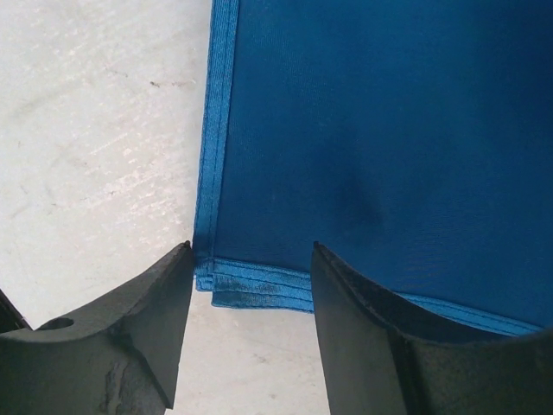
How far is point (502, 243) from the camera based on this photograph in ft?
0.54

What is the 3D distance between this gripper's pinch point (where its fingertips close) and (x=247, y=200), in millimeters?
20

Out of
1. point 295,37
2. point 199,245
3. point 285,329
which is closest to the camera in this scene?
point 295,37

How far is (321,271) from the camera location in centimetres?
12.7

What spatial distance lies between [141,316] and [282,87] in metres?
0.09

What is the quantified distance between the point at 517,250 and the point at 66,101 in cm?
19.4

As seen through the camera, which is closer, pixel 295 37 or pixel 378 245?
pixel 295 37

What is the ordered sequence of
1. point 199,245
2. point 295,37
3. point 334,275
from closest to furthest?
point 334,275 → point 295,37 → point 199,245

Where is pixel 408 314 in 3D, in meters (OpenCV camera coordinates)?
(0.028, 0.023, 0.082)

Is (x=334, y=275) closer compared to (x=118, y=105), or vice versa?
(x=334, y=275)

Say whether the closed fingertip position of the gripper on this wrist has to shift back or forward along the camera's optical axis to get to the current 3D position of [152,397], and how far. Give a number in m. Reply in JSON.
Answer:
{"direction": "back", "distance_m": 0.060}

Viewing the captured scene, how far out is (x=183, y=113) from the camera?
0.14 metres

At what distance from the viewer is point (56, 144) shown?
0.14 meters

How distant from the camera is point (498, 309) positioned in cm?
17.4

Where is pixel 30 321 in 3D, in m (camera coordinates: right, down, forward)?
(-0.120, 0.056, 0.174)

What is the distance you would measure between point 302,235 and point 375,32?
0.267 feet

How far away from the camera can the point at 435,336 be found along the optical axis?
64 millimetres

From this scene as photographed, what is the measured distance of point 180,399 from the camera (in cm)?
19.7

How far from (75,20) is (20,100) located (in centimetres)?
3.8

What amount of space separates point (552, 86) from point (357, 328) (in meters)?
0.12

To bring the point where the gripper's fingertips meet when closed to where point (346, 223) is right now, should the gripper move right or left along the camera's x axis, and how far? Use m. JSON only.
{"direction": "right", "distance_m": 0.039}

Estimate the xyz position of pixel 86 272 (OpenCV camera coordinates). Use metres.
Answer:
(-0.087, 0.030, 0.165)

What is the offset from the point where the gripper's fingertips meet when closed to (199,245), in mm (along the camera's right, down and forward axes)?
(-22, -1, 4)

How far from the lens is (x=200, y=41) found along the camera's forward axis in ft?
0.43

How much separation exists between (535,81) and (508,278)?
0.272 feet

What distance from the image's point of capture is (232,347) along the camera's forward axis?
0.605ft

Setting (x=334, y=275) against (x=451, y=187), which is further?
(x=451, y=187)
